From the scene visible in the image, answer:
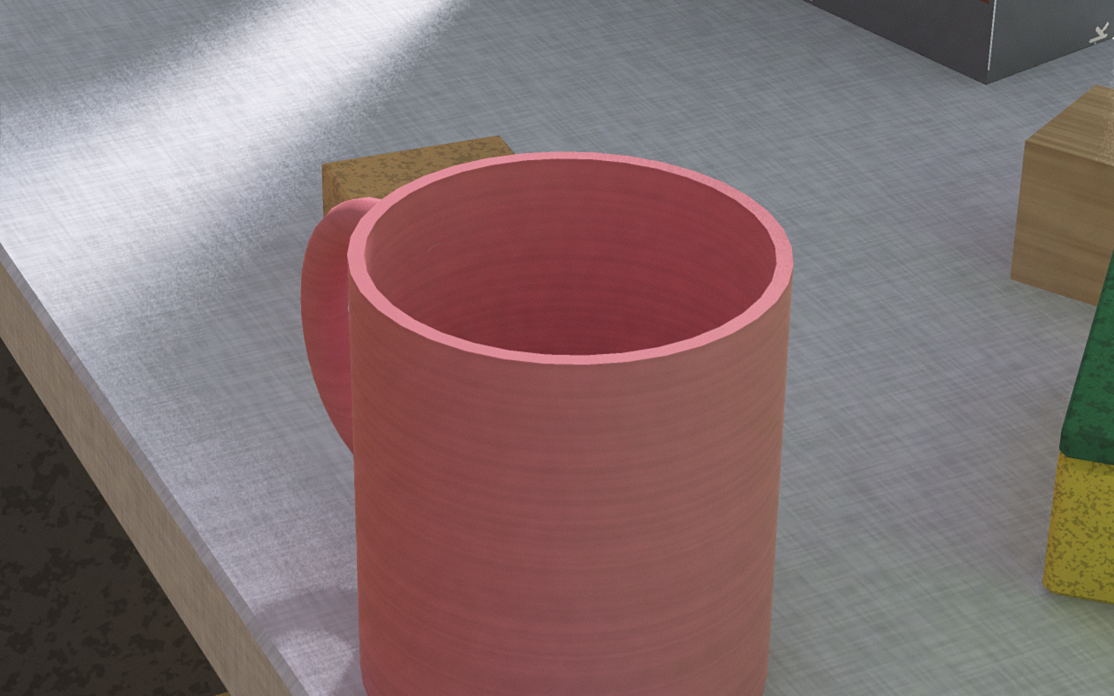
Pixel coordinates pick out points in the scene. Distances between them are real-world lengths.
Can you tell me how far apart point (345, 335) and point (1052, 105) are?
0.917 feet

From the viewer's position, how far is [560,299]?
0.540 m

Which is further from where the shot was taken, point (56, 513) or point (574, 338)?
point (56, 513)

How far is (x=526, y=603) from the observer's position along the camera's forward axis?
0.484m

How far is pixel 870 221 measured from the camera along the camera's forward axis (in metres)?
0.700

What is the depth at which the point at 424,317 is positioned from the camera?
52.8cm

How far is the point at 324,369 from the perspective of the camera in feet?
1.834

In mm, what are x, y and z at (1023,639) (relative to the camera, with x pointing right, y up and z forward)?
(93, -58, 546)

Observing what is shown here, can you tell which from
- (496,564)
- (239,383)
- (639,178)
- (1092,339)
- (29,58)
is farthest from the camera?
(29,58)

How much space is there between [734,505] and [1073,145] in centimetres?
20.4

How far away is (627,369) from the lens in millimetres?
460

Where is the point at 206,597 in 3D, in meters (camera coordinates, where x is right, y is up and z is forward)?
(-0.074, -0.052, 0.573)

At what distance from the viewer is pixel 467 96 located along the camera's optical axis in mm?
762

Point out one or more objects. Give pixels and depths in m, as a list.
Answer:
- mug (557, 458): 0.468 m

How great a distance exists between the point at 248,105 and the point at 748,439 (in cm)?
30.7

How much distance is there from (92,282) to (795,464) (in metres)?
0.184

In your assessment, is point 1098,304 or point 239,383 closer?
point 1098,304

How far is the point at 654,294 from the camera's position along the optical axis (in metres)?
0.535
